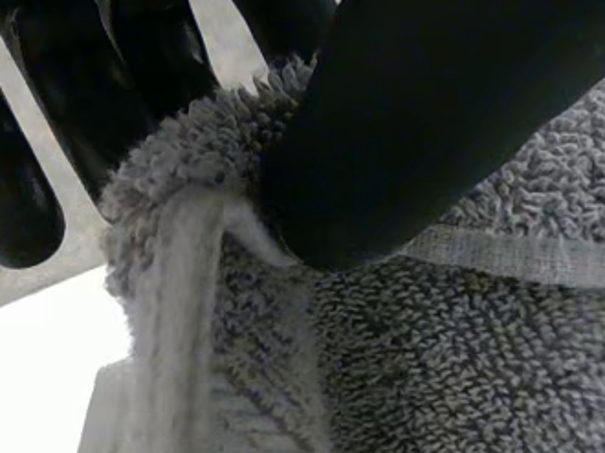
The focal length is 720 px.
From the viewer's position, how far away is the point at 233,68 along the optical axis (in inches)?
27.22

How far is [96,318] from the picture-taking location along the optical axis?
0.546 meters

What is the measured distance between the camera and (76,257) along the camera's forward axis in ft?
2.119

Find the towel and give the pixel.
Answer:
[517, 422]

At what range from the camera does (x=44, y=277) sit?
634 millimetres

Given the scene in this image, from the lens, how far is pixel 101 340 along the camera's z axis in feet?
1.662

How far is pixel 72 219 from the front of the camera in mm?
639
